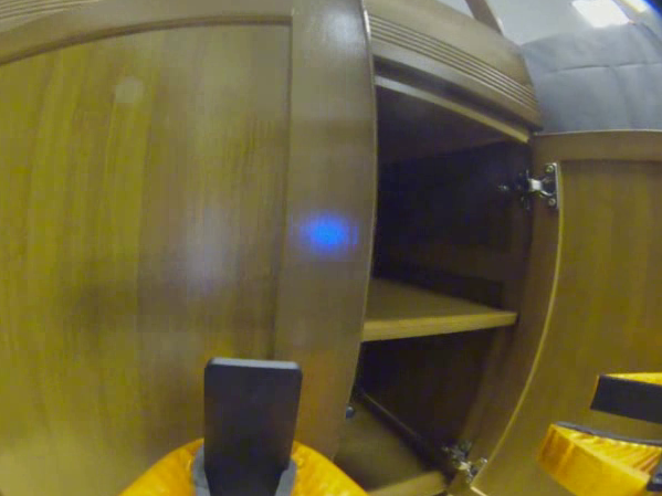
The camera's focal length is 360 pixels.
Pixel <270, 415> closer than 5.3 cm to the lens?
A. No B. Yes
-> A
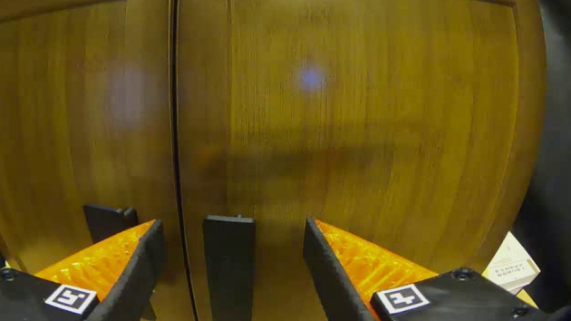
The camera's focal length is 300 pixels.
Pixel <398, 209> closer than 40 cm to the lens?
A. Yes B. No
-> A
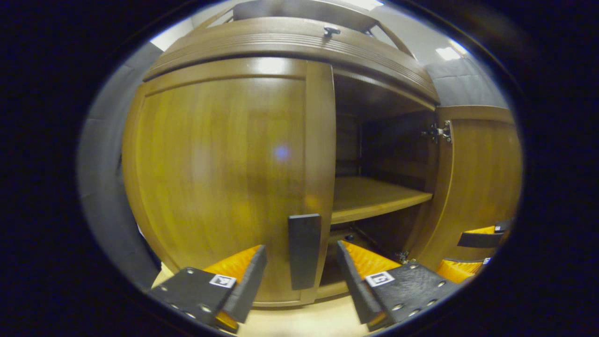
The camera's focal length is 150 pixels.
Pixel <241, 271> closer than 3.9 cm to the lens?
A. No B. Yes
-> A
